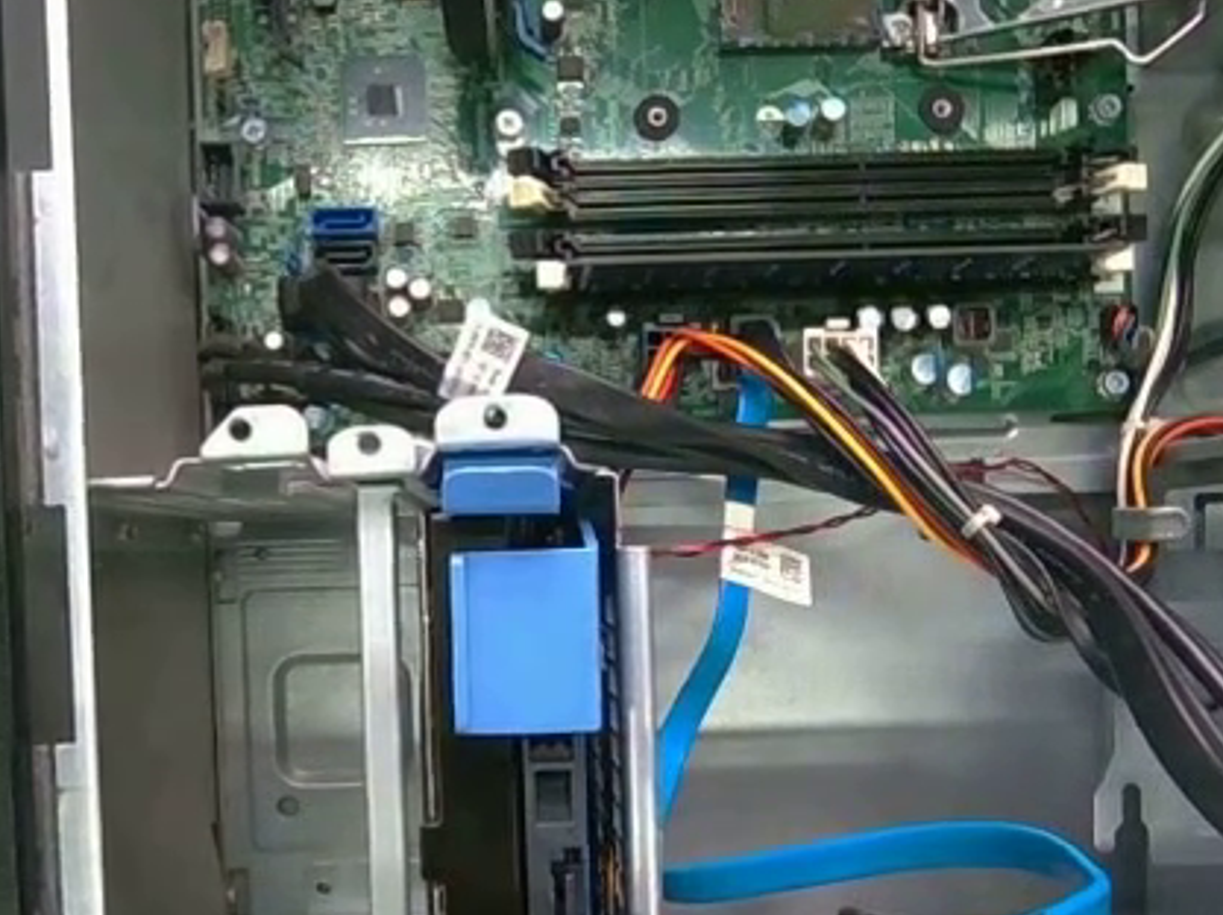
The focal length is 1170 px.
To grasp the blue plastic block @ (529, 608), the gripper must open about 2.1 centimeters.
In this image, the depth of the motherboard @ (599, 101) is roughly 30.6 centimeters.
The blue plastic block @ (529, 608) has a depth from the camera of 16.6 centimeters.
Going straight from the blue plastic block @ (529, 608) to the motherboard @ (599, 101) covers 19.2 centimeters.
